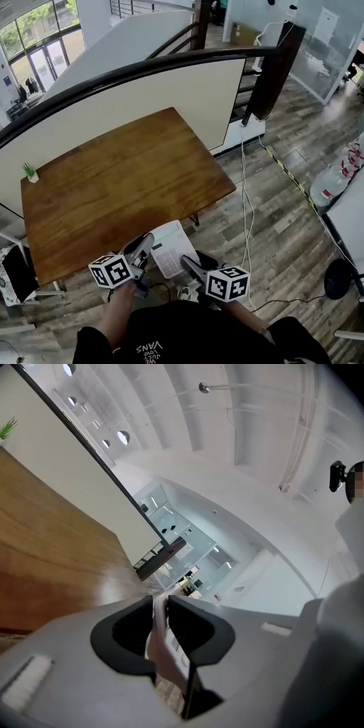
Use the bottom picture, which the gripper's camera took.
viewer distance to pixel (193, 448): 2.7 m.
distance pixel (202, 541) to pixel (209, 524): 0.7 m.
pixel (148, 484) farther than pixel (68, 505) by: 2.8 m.
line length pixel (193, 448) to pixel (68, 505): 3.8 m.
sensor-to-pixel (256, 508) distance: 1.6 m.
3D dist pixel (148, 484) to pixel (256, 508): 3.1 m.
